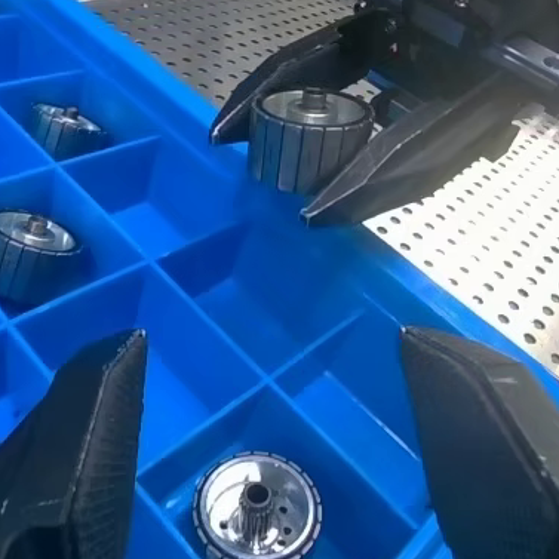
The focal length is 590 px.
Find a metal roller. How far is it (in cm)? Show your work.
Location: (309, 132)
Endpoints: (249, 140), (366, 140)
Size in pixels = 366 - 249 = 117 px
Real size: about 3.7 cm
Distance = focal length * real size / size in pixels = 590 * 3.7 / 117 = 18.7 cm
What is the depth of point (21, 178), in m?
0.22
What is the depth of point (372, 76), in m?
0.22
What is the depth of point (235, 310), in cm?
24.0
